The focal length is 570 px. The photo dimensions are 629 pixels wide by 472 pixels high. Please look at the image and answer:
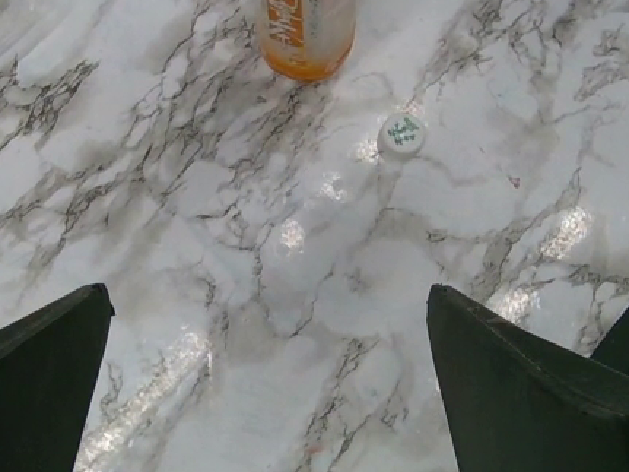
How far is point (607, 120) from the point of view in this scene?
412mm

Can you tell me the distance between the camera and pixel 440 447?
354mm

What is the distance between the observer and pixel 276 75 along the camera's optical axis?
40.0 cm

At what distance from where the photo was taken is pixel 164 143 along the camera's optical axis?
0.38 m

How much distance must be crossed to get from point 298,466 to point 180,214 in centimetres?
17.4

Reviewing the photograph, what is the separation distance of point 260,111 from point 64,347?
29.3 centimetres

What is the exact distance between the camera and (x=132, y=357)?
1.148 ft

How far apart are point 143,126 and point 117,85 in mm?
36

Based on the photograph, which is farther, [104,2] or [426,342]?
[104,2]

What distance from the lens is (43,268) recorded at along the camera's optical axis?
1.173ft

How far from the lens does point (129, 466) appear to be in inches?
13.23

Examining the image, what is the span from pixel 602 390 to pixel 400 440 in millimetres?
289

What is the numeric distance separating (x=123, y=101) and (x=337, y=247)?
0.18m

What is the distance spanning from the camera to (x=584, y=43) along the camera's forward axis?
16.73 inches

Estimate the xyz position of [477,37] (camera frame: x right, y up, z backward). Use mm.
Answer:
(119, 145, -419)

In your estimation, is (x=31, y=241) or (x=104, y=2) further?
(x=104, y=2)

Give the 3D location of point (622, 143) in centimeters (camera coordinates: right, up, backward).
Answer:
(21.7, 6.5, -40.9)

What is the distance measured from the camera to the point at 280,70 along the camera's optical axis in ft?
1.28

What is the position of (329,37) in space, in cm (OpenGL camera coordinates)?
(0.9, 11.9, -34.2)

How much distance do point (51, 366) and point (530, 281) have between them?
0.33 m
